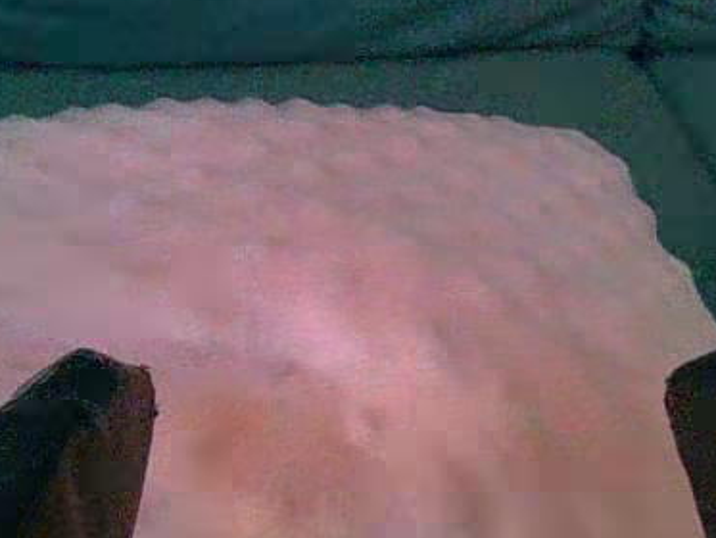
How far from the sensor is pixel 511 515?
130 mm

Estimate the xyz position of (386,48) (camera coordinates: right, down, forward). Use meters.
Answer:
(0.015, -0.114, 0.415)

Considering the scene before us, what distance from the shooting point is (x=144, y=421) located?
98 millimetres

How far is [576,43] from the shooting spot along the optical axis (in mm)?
429

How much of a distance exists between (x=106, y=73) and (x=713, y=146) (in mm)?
304

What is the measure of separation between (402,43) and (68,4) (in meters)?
0.171

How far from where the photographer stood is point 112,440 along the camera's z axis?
0.083 meters

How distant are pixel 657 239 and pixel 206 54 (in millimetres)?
253

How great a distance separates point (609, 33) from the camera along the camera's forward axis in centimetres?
43.0

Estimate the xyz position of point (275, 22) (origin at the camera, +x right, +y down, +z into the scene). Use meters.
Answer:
(-0.042, -0.125, 0.404)

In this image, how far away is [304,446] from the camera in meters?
0.137

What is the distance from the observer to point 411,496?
132 mm

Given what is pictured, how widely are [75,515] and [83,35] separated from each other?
1.252 feet

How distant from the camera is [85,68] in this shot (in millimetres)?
414

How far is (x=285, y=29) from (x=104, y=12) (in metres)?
0.091

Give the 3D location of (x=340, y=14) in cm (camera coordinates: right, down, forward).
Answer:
(-0.9, -12.9, 40.5)

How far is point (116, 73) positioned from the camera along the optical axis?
0.413m

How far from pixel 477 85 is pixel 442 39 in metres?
0.037
